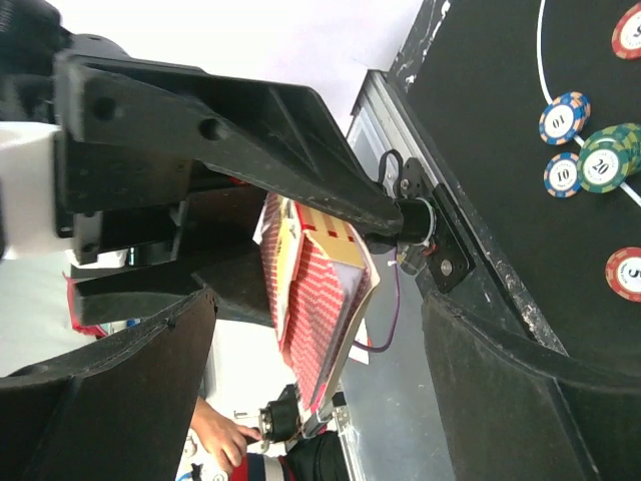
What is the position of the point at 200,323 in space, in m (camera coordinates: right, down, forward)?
(-0.040, 0.026, 0.130)

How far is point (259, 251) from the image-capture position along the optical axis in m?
0.222

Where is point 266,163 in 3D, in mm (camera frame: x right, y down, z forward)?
(-20, -29, 143)

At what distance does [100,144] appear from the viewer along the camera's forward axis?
0.467ft

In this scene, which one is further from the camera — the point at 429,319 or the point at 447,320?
the point at 429,319

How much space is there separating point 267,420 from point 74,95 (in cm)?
106.8

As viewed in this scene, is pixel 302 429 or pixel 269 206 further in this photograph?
pixel 302 429

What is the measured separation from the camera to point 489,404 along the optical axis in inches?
3.47

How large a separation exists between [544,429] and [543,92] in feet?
1.305

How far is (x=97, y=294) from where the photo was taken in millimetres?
168

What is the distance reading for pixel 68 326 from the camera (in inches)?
95.86

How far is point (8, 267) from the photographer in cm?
260.0

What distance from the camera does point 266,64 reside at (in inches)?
25.07

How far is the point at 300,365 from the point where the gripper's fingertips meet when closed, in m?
0.029

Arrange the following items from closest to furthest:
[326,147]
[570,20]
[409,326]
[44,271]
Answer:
[326,147]
[570,20]
[409,326]
[44,271]

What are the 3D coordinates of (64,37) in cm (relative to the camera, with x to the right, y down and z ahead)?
(-12.2, -9.8, 18.5)

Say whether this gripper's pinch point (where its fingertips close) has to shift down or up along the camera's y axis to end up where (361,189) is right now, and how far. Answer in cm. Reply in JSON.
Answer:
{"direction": "up", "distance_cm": 4.2}

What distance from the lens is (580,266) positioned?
0.344 metres

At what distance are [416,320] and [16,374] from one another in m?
0.555

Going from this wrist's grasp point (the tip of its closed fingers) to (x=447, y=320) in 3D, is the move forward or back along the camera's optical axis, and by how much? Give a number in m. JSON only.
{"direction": "back", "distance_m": 0.032}

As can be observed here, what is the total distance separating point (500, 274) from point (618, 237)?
0.131 meters

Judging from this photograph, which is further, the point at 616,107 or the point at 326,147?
the point at 616,107

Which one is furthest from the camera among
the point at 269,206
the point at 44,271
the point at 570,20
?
the point at 44,271

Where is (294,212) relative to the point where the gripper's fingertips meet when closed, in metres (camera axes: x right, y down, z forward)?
(-0.008, -0.032, 0.000)

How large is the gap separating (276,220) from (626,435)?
144 mm

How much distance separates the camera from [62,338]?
2381 millimetres
